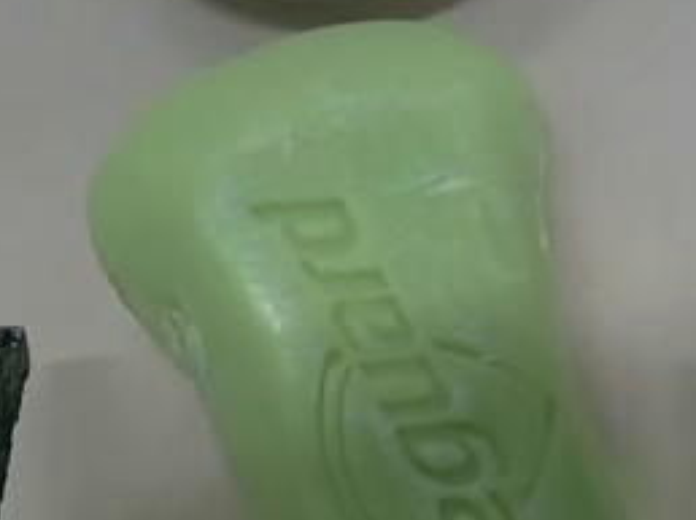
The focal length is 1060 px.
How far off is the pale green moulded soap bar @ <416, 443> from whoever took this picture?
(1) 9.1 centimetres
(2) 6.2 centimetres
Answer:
1
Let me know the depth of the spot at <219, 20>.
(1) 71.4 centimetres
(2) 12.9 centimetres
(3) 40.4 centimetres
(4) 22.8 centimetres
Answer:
2
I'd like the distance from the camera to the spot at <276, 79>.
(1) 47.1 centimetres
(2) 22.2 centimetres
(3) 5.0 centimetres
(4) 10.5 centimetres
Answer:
4
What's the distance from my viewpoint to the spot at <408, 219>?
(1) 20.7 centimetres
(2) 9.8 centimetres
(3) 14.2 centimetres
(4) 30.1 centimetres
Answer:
2
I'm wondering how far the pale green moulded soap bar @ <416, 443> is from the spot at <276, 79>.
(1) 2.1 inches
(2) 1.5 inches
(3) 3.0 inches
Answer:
2
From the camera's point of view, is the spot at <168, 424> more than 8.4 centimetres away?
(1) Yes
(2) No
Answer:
1
